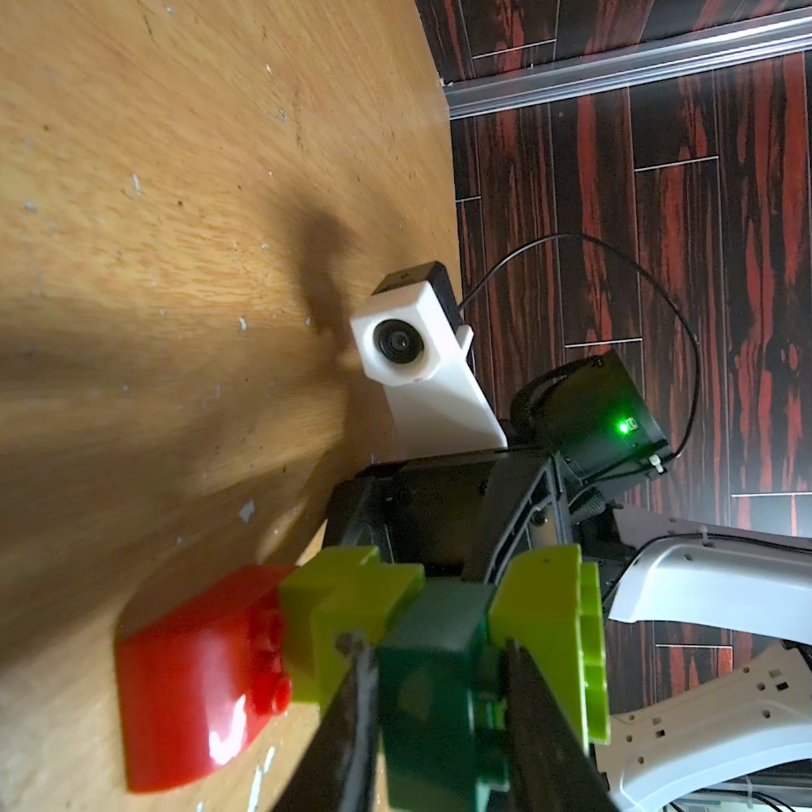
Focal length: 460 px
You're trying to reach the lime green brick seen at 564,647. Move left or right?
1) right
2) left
1)
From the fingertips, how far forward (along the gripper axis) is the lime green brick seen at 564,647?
0.005 m
